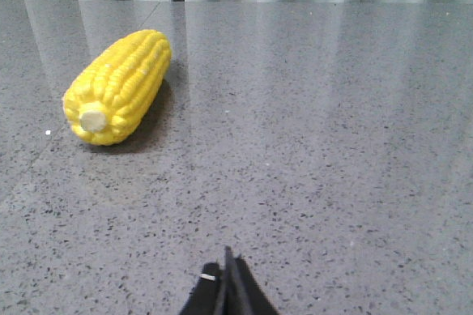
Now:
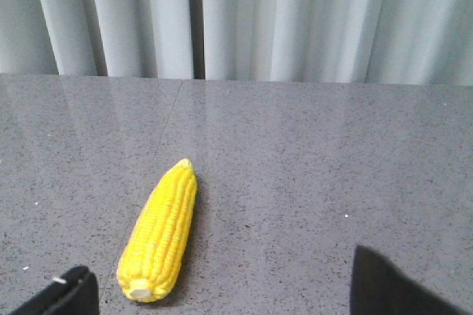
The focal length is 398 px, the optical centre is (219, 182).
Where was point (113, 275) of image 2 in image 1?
[64, 130]
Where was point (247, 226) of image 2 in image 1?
[232, 94]
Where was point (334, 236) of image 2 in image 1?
[336, 98]
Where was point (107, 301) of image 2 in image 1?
[53, 150]
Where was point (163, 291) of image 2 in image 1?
[122, 119]
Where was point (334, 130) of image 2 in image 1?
[329, 30]
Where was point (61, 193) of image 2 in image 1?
[10, 72]
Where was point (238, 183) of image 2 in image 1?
[221, 65]
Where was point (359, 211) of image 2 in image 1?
[363, 81]
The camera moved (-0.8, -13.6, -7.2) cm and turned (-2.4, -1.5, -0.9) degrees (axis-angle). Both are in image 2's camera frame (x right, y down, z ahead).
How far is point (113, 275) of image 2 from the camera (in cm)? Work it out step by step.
In image 1: (64, 130)
Lens distortion: small
With the camera's turn undone = (64, 130) rotated by (2.4, 1.5, 0.9) degrees = (76, 111)
Parallax in y = 111 - 275 = -164 px
Pixels from centre = 111 - 182 = -71 px
Depth = (focal length * move down - pixels from centre * move ahead) / parallax = (398 * (-13.6) - (-71) * (-7.2)) / (-164) = (-5412.8 - 511.2) / (-164) = -5924 / (-164) = 36.1 cm
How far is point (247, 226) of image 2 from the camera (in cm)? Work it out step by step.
In image 1: (232, 94)
Lens distortion: small
With the camera's turn undone = (232, 94) rotated by (2.4, 1.5, 0.9) degrees = (244, 77)
Parallax in y = 77 - 226 = -149 px
Pixels from centre = 77 - 182 = -105 px
Depth = (focal length * move down - pixels from centre * move ahead) / parallax = (398 * (-13.6) - (-105) * (-7.2)) / (-149) = (-5412.8 - 756) / (-149) = -6168.8 / (-149) = 41.4 cm
